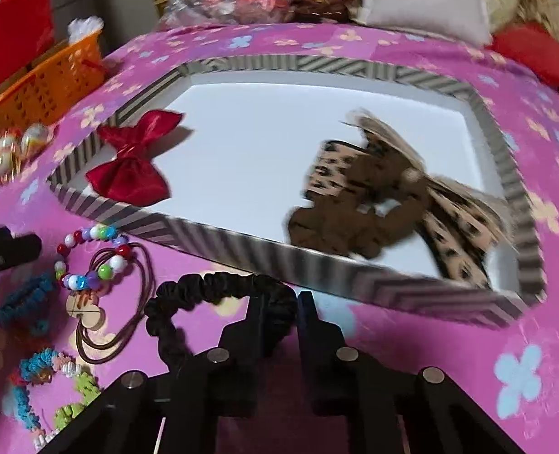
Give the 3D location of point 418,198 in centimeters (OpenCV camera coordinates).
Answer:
(7.3, -1.5, 13.5)

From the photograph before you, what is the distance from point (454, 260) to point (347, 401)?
8.9 cm

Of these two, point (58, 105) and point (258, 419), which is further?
point (58, 105)

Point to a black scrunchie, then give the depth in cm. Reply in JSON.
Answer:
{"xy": [199, 293], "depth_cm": 13.5}

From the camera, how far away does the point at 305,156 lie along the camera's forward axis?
0.198m

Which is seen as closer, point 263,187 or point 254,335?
point 254,335

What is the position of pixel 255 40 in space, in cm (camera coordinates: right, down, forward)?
(-4.6, -36.3, 45.6)

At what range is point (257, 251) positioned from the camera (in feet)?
0.388

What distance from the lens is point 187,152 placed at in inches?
8.61

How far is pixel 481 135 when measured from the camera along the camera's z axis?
0.581 feet

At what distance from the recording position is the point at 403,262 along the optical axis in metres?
0.136

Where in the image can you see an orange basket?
(44, 84)

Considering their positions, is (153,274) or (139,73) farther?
(139,73)

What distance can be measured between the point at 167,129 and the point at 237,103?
83 millimetres

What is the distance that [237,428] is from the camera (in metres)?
0.097

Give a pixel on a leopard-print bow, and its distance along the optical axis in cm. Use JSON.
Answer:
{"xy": [390, 197], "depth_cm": 14.6}

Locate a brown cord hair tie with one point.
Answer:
(122, 316)

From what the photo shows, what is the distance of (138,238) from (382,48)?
0.406 meters

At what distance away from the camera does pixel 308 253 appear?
0.105m

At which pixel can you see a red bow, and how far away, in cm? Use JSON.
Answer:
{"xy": [132, 161], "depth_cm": 19.3}

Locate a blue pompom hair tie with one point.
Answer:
(27, 302)

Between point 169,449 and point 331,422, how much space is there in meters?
0.078

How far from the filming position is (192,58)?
1.393 ft
